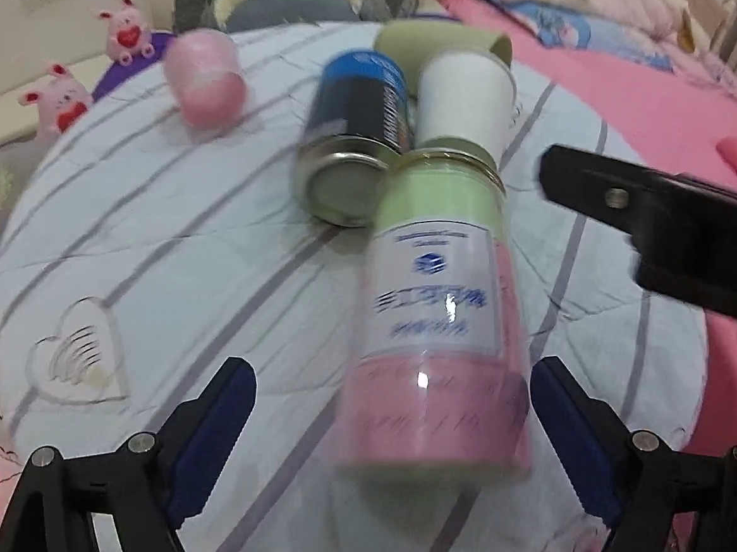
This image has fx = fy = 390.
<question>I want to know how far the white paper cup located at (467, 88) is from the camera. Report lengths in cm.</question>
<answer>22.2 centimeters</answer>
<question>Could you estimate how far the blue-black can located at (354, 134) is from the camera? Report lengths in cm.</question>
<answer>17.8 centimeters</answer>
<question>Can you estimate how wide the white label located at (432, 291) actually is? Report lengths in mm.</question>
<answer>45 millimeters</answer>
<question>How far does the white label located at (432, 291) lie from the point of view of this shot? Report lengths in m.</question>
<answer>0.121 meters</answer>
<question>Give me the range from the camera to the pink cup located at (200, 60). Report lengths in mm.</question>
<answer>237 millimeters</answer>
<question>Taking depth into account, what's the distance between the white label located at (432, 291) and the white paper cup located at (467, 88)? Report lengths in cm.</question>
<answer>15.7 centimeters</answer>
